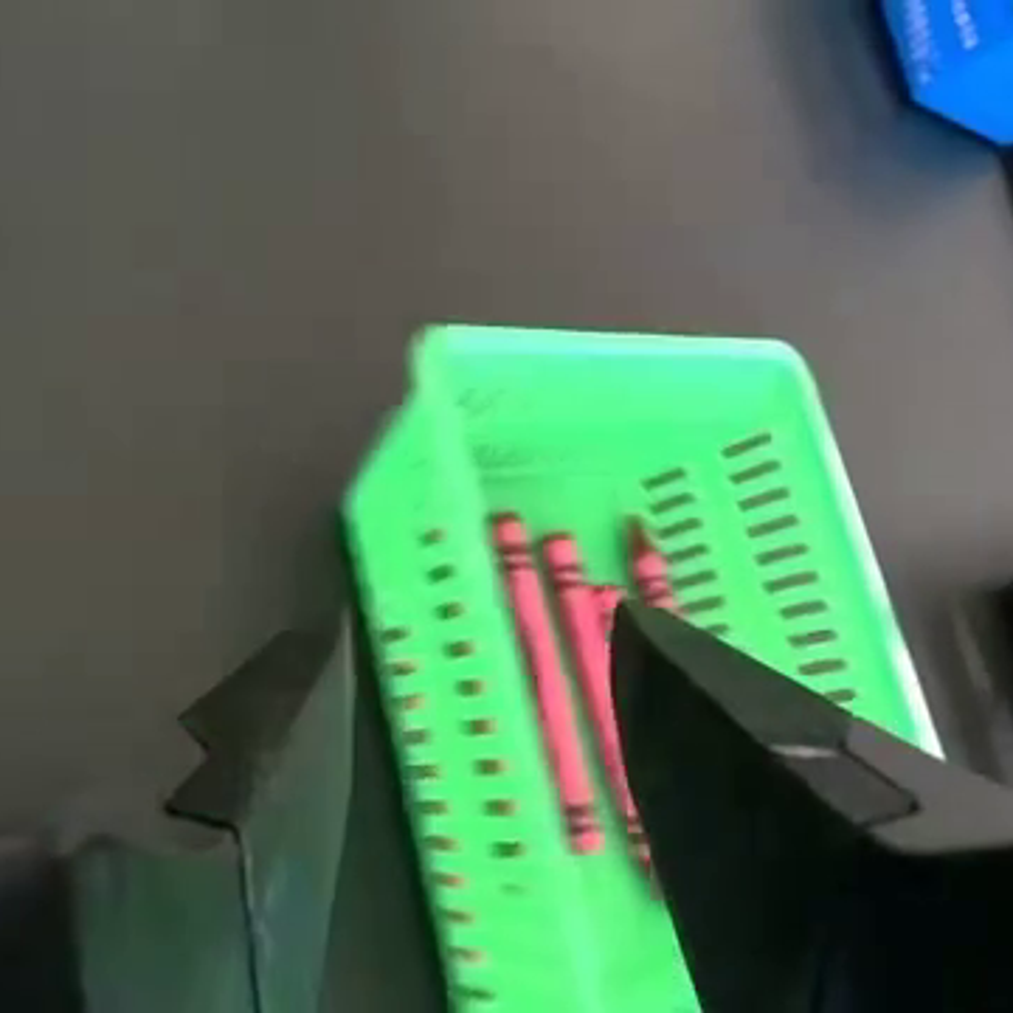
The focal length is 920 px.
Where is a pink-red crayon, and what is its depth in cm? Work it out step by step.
Position in the image: (530, 609)
Endpoints: (505, 513), (591, 851)
Size in pixels = √((591 − 505)² + (851 − 513)²) = 349 px
Actual size ≈ 7.9 cm
Distance from the camera = focal length × actual size / size in pixels = 920 × 7.9 / 349 = 20.8 cm
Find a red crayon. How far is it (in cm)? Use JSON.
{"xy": [648, 564], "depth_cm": 24.1}
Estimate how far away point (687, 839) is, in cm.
8.6
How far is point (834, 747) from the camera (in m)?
0.070
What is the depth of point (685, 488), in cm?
23.9
